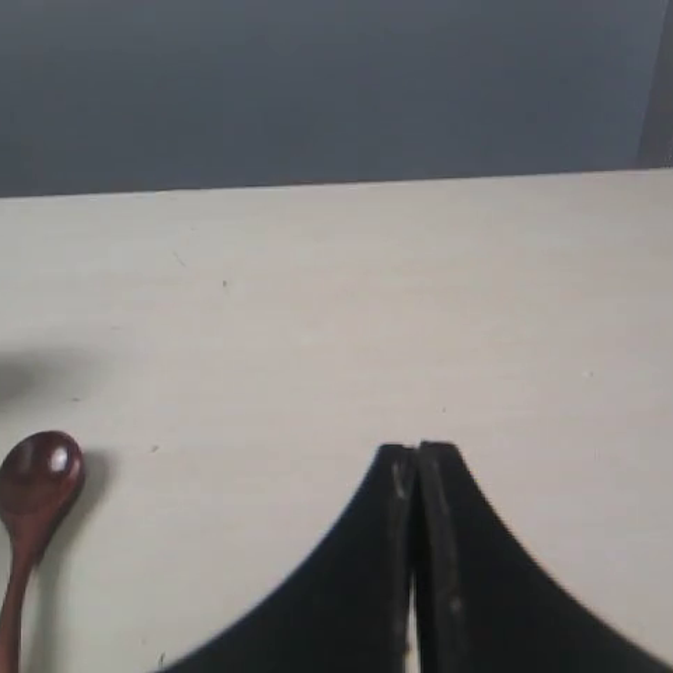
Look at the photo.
required lateral move for the spoon - Left.
fingers to the spoon forward along the approach axis - 192 mm.
